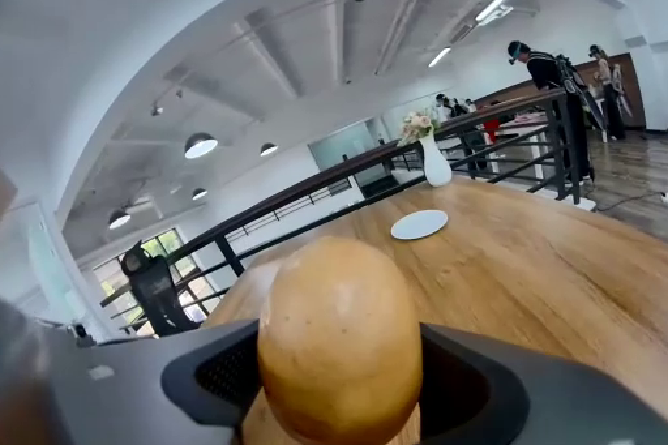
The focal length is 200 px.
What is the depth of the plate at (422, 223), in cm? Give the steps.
True size ~ 15.4 cm
Opposite edges: (391, 234), (446, 215)
Apparent size = sqrt((446 - 391)**2 + (234 - 215)**2) = 58 px
Depth = focal length * true size / apparent size = 200 * 15.4 / 58 = 53.1 cm
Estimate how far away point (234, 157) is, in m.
6.081
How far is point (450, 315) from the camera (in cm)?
23.8
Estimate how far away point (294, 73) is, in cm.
437.4
